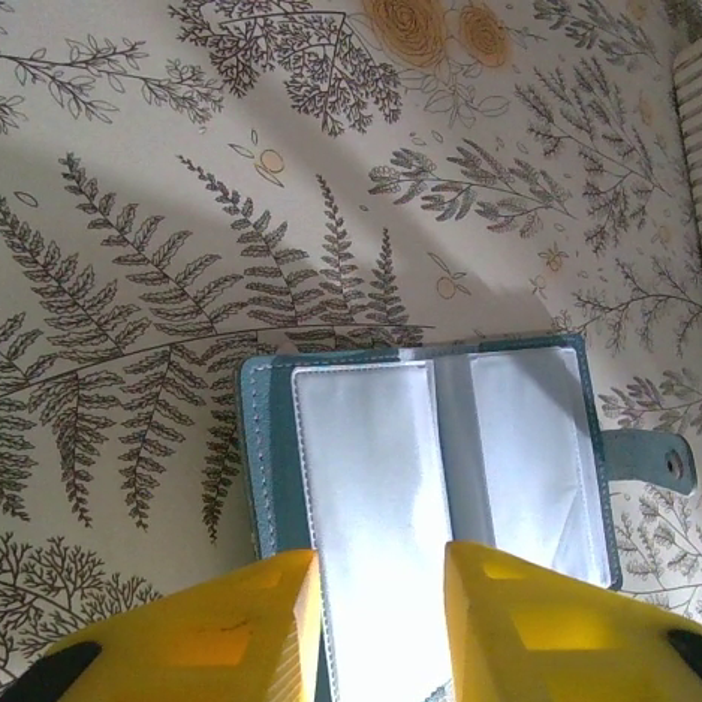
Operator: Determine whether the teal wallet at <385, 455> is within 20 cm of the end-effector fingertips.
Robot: Yes.
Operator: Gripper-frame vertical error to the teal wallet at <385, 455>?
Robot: 2.4 cm down.
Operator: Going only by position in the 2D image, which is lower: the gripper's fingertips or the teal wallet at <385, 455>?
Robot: The gripper's fingertips.
